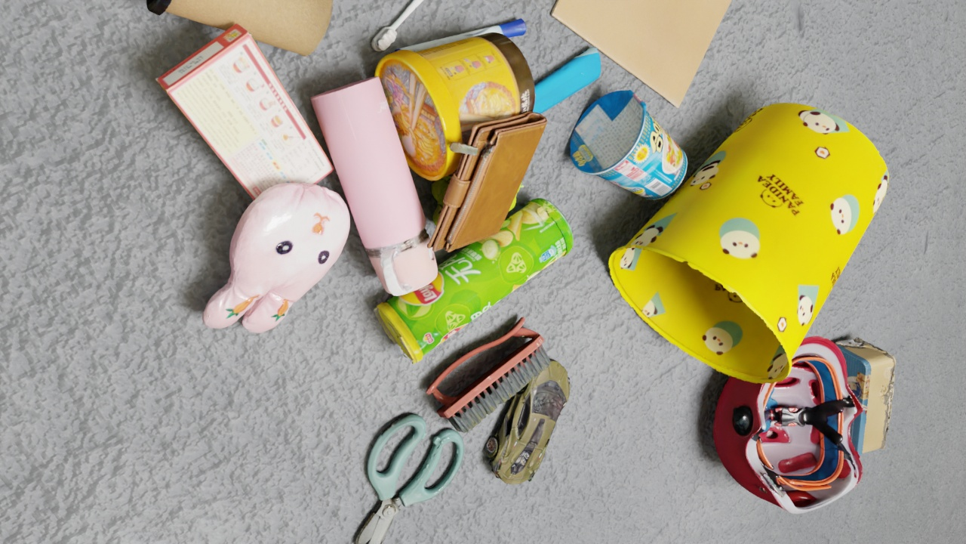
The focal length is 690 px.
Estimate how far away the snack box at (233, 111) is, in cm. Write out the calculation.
Edges: (213, 39), (315, 183)
Physical span across the line of sight ≈ 14.9 cm
Span in pixels = sqrt((315 - 213)^2 + (183 - 39)^2) = 176 px
Depth = focal length * physical span / span in pixels = 690 * 14.9 / 176 = 58.4 cm
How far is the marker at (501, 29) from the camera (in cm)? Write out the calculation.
Edges: (398, 49), (522, 20)
Physical span across the line of sight ≈ 12.6 cm
Span in pixels = sqrt((522 - 398)^2 + (49 - 20)^2) = 127 px
Depth = focal length * physical span / span in pixels = 690 * 12.6 / 127 = 68.5 cm
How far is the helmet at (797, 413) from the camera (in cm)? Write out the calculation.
Edges: (806, 338), (806, 512)
Physical span across the line of sight ≈ 24.3 cm
Span in pixels = 512 - 338 = 174 px
Depth = focal length * physical span / span in pixels = 690 * 24.3 / 174 = 96.4 cm
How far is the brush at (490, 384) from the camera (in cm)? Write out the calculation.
Edges: (438, 415), (540, 335)
Physical span across the line of sight ≈ 14.6 cm
Span in pixels = sqrt((540 - 438)^2 + (415 - 335)^2) = 130 px
Depth = focal length * physical span / span in pixels = 690 * 14.6 / 130 = 77.5 cm
